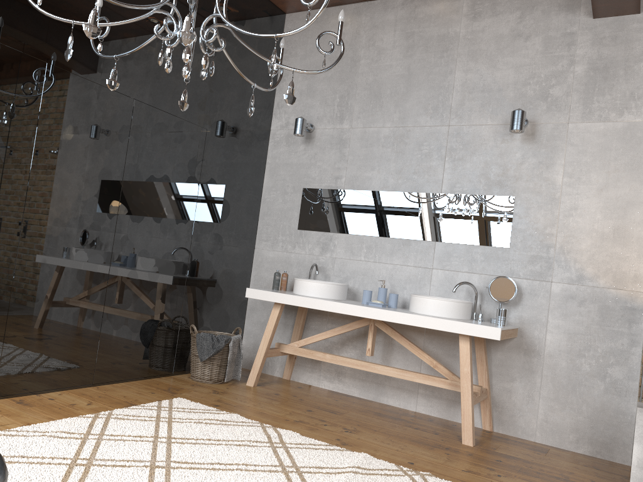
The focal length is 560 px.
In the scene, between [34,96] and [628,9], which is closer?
[34,96]

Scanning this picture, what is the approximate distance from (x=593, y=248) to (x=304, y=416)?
7.38 ft

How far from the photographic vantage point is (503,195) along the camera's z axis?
4102 millimetres

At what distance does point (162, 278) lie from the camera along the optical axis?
425cm

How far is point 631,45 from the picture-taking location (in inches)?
149

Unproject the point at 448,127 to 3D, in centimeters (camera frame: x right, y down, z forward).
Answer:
(99, -89, 437)

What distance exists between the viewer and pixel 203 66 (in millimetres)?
2576

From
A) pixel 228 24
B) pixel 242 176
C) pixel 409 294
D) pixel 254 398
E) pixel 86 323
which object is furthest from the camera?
pixel 242 176

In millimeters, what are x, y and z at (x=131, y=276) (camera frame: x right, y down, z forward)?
(-1361, 254, 3990)

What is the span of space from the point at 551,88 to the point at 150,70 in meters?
2.88

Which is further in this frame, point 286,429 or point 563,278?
point 563,278

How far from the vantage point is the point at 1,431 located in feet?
8.88

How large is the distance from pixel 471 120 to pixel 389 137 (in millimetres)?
684

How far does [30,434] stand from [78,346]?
1.00 metres

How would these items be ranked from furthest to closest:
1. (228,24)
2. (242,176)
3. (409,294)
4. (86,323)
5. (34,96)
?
(242,176) → (409,294) → (86,323) → (34,96) → (228,24)

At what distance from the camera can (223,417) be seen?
11.2 feet

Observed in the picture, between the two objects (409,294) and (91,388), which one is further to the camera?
(409,294)

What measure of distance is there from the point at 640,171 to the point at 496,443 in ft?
6.65

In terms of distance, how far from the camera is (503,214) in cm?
408

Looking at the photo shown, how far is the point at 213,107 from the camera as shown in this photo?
4563 mm

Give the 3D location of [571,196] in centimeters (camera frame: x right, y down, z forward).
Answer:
(173, -31, 387)

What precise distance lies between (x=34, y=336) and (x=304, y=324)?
2164 millimetres

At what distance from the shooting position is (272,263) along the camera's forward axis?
5.07 meters
